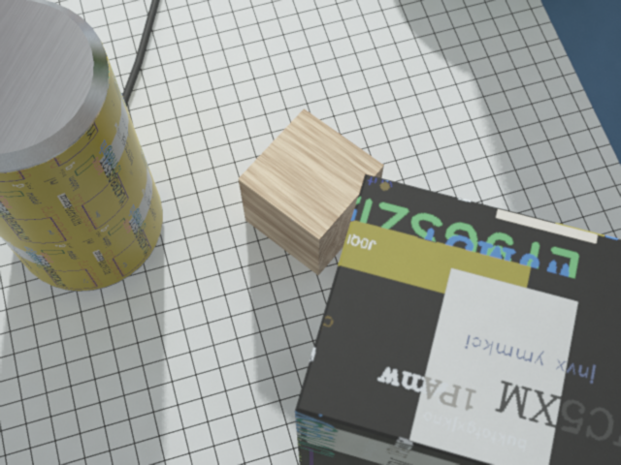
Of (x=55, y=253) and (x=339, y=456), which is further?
(x=55, y=253)

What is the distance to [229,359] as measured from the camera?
14.63 inches

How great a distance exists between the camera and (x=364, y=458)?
24.1 centimetres

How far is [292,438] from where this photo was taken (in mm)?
359

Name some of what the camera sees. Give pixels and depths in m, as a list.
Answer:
- can (69, 154): 0.281 m

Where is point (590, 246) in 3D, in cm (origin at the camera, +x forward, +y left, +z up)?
(22.3, -7.0, -0.4)

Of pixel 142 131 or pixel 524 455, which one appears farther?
pixel 142 131

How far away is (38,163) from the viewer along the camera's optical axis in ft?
0.903

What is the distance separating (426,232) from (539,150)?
20.4cm

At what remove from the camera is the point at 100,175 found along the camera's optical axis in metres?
0.305

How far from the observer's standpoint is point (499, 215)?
0.226 meters

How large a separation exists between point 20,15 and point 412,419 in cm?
18.6

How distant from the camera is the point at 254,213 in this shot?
1.242ft

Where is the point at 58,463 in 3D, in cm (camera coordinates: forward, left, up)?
(35.5, 10.1, -9.3)

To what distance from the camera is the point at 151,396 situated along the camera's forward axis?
0.366 meters

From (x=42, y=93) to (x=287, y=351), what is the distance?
15.2cm

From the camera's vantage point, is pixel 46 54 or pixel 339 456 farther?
pixel 46 54

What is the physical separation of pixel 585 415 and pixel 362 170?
17.2 centimetres
